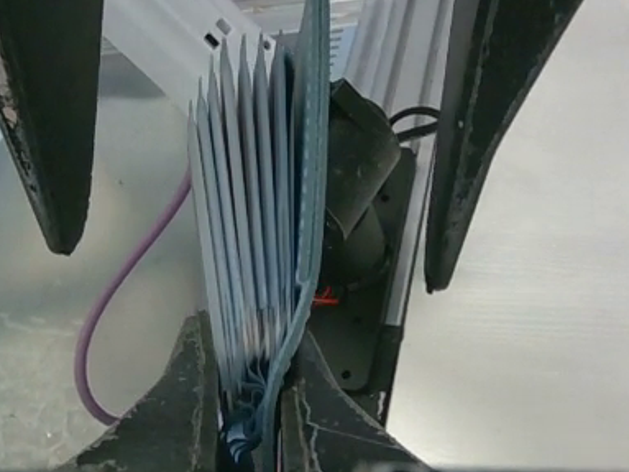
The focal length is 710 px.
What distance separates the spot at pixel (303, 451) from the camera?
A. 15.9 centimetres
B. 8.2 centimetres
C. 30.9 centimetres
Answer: B. 8.2 centimetres
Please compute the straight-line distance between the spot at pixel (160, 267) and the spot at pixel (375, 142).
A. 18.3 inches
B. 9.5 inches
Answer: B. 9.5 inches
